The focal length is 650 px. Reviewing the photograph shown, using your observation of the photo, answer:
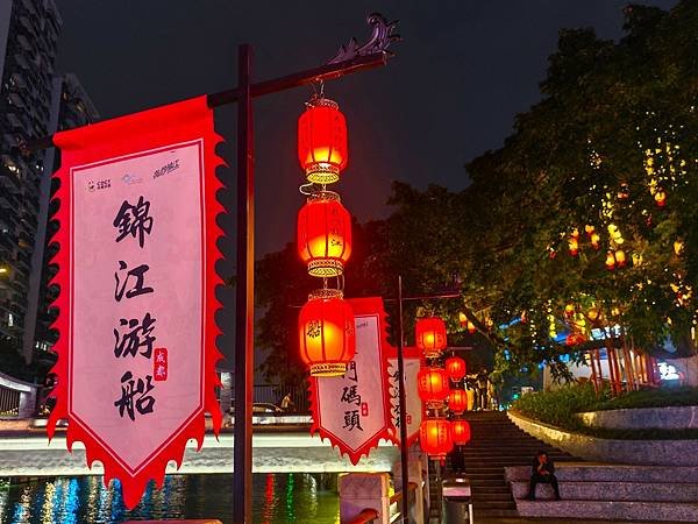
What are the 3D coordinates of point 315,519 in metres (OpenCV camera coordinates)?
(-1.20, 9.31, 23.38)

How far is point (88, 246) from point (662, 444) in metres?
16.7

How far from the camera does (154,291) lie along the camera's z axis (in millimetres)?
3877

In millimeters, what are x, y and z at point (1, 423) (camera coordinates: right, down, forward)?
(-11862, 5504, 22109)

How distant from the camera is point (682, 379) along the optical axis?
82.9 feet

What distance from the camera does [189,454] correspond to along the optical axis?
23547 mm

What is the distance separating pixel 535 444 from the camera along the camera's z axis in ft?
75.3

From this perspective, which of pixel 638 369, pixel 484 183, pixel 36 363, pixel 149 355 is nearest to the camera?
pixel 149 355

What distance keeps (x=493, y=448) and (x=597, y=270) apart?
1000 cm

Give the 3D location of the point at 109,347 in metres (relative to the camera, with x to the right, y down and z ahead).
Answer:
(-1.45, 0.52, 3.92)

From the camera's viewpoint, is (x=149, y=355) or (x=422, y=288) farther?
(x=422, y=288)

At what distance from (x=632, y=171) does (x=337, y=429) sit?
656cm

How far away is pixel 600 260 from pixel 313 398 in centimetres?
819

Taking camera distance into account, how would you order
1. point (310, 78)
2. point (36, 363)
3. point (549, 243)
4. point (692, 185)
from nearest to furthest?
1. point (310, 78)
2. point (692, 185)
3. point (549, 243)
4. point (36, 363)

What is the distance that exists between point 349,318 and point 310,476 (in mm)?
40381

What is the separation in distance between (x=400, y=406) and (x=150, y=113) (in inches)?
345

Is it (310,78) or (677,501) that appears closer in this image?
(310,78)

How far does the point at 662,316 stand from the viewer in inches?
441

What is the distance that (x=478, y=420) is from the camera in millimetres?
28609

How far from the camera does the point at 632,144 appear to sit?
1092 centimetres

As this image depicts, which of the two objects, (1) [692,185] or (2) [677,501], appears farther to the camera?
(2) [677,501]

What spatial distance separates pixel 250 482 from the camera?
414 cm

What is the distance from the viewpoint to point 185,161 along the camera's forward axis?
13.1 feet
